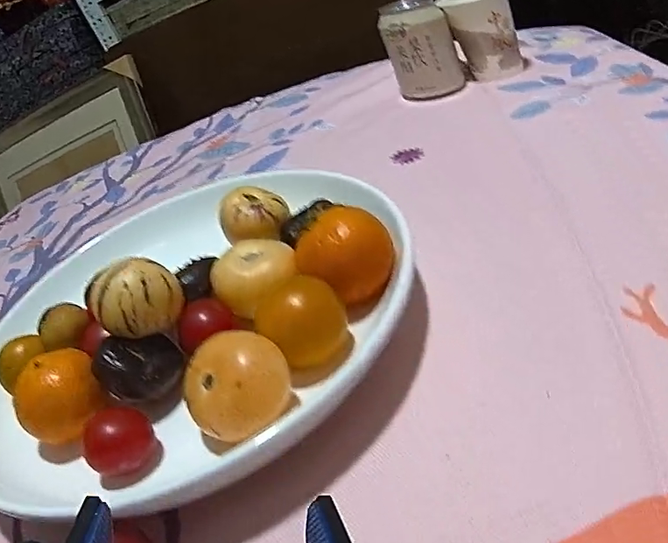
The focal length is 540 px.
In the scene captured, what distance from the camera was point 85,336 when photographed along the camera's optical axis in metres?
0.25

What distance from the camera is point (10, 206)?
4.848 feet

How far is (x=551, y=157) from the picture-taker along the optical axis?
1.086 ft

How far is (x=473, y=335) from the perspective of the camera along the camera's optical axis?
224mm

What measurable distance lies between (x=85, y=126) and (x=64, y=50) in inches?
11.38

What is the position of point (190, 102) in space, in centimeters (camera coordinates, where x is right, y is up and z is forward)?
(-36.2, 46.7, 137.3)

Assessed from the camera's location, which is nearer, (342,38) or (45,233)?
(45,233)

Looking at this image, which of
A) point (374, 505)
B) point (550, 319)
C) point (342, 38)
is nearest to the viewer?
point (374, 505)

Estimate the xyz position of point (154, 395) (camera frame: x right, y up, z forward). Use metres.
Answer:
(-0.077, -0.053, 0.219)

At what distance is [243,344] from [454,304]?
0.10m

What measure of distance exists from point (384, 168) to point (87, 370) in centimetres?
25.4

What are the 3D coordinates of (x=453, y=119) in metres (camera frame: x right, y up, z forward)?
(0.103, 0.128, 0.433)

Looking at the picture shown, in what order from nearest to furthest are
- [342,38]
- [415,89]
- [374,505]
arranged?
[374,505] < [415,89] < [342,38]

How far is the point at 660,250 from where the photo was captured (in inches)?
9.00

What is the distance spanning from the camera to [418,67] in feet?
1.56

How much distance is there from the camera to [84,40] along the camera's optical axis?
4.500 ft

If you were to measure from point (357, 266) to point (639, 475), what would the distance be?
138mm

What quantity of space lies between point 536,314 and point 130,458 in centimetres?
18.0

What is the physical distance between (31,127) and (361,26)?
0.97 metres

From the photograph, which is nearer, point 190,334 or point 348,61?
point 190,334

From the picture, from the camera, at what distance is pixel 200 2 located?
1290 millimetres

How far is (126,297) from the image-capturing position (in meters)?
0.22
